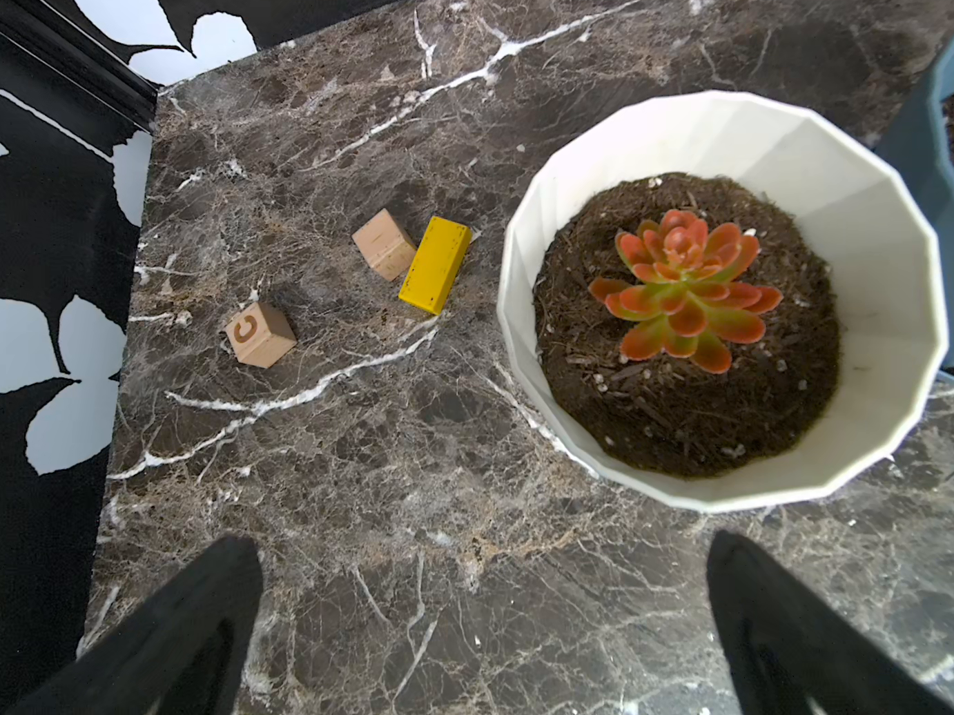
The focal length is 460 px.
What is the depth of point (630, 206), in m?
0.211
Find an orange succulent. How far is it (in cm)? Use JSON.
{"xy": [692, 308], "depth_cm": 17.1}
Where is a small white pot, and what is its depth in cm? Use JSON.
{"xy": [770, 144], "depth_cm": 17.9}
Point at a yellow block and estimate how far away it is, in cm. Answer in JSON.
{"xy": [434, 268], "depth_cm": 31.1}
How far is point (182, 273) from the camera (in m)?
0.390
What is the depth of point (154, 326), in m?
0.382
